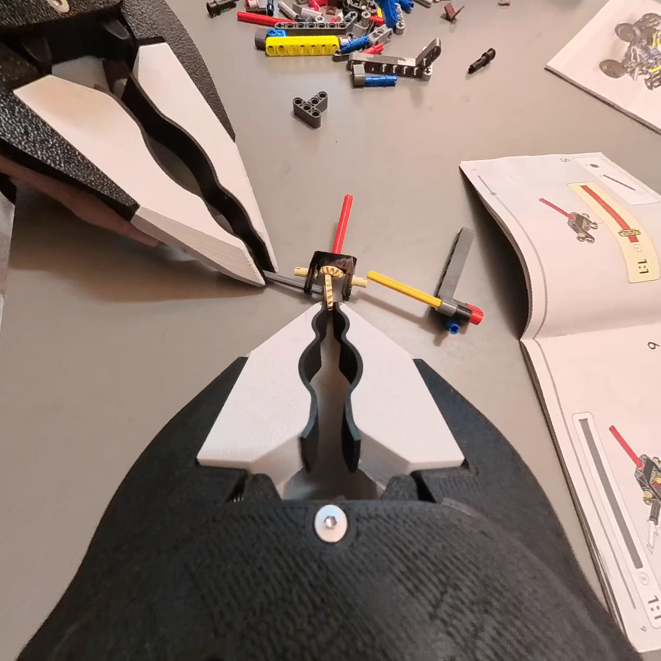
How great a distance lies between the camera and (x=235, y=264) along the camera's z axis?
0.454 feet

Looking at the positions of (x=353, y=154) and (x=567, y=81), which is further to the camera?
(x=567, y=81)

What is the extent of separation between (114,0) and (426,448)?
0.588 feet

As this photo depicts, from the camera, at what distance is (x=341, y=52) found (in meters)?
0.21

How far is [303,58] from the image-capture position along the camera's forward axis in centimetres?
21.3

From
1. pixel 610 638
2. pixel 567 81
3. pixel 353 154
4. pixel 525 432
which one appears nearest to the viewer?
pixel 610 638

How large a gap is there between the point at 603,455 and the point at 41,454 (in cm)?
27.4

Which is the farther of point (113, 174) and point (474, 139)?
point (474, 139)

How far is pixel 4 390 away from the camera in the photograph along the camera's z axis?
0.14 meters

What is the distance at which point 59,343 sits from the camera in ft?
0.48

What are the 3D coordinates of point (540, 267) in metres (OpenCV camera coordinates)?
(0.110, -0.033, 0.145)

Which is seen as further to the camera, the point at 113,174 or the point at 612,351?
the point at 612,351

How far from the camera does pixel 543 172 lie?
182mm

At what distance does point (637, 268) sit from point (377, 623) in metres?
0.20

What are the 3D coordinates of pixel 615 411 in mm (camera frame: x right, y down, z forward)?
(148, 43, 145)

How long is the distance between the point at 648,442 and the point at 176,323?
0.832 feet

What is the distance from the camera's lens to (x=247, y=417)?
0.07m

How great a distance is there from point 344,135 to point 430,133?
0.06 meters

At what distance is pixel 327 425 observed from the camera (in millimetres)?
140

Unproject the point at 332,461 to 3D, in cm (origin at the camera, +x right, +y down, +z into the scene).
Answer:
(0.1, 6.4, 13.6)

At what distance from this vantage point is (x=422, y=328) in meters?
0.16

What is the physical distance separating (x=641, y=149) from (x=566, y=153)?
56 millimetres

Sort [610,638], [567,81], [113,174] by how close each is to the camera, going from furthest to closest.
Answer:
[567,81], [113,174], [610,638]
